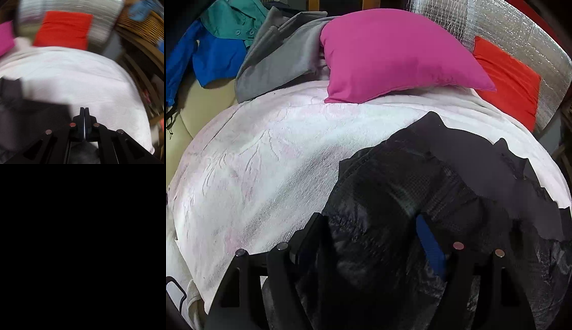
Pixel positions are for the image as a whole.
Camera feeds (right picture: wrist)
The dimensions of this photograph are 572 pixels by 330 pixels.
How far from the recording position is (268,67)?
28.4 centimetres

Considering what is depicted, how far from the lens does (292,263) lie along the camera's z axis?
6.2 centimetres

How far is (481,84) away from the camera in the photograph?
23.8cm

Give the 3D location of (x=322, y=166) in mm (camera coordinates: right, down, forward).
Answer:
(-57, -8, 184)

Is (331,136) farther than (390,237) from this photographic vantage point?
Yes

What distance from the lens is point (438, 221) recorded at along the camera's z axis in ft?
0.37

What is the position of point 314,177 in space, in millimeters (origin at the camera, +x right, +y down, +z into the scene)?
(-63, 5, 175)

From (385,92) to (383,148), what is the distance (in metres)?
0.17

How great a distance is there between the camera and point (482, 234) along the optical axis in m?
0.10

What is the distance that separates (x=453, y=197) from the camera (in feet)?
0.41

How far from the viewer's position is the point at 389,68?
0.23 meters

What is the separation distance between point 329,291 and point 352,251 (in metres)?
0.04

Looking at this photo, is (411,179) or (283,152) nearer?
(411,179)

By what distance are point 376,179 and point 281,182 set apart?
12.2cm

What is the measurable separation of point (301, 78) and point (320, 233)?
39.6cm

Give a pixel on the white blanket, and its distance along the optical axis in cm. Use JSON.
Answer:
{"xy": [267, 165], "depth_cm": 18.3}

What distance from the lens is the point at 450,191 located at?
0.13m
